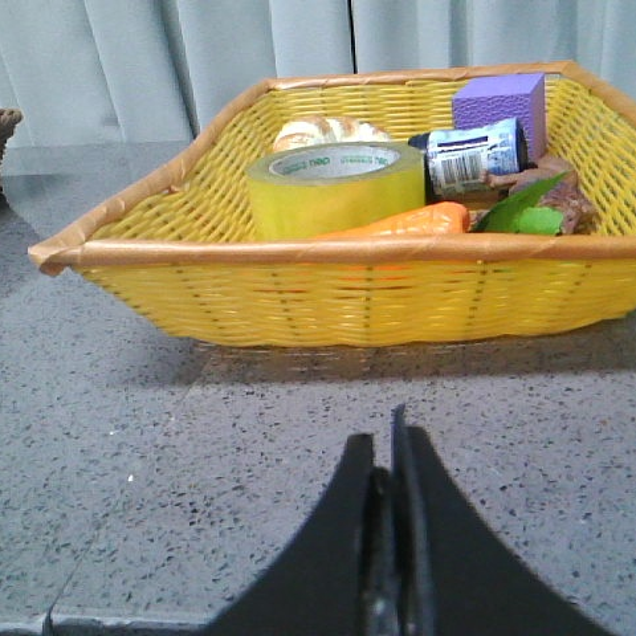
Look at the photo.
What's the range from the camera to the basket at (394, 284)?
263mm.

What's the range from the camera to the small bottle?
437mm.

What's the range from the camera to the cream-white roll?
504mm.

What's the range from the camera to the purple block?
480mm.

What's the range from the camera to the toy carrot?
330mm.

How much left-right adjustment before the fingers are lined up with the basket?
Right 3mm.

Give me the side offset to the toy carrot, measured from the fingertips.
Right 7mm.

